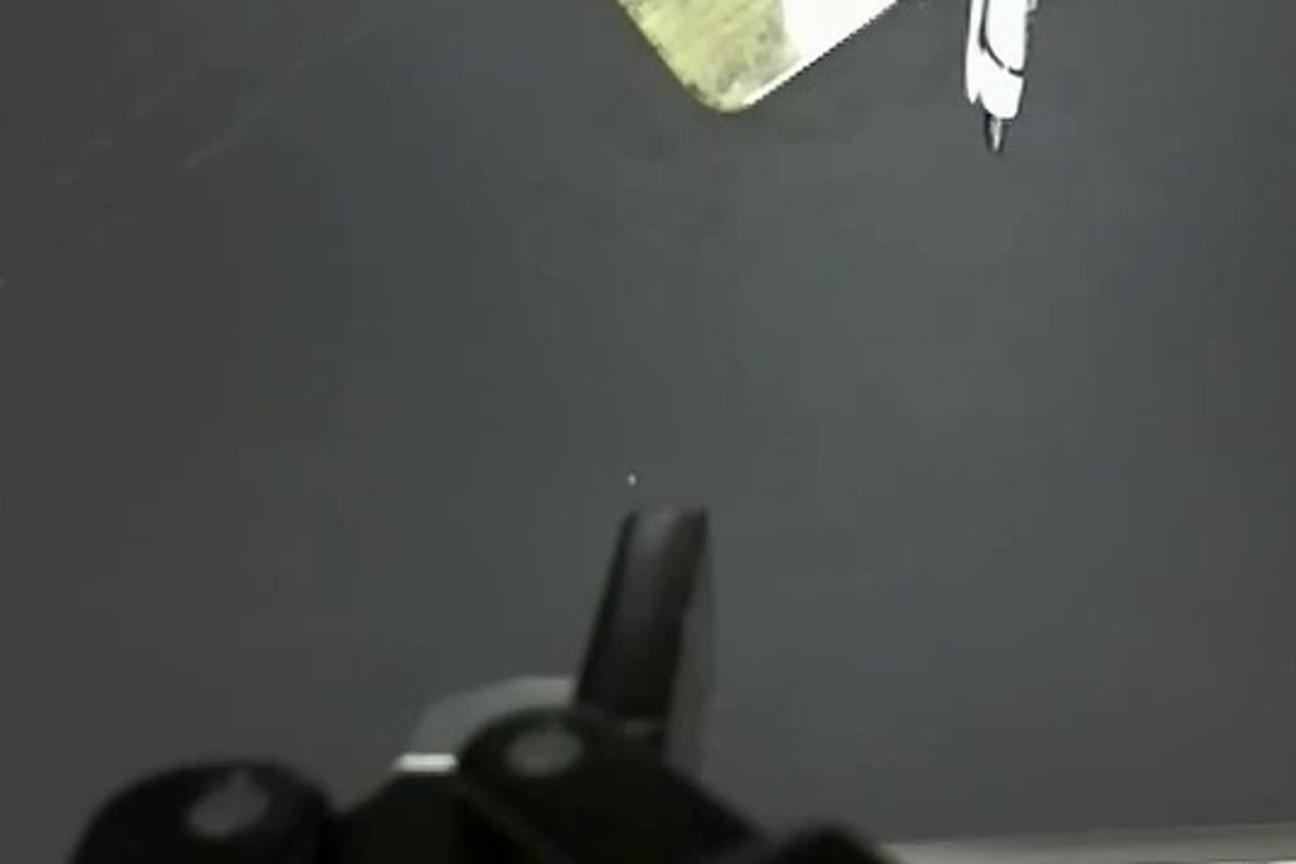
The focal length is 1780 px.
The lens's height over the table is 42.3 cm.
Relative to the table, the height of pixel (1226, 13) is 0.0 cm.
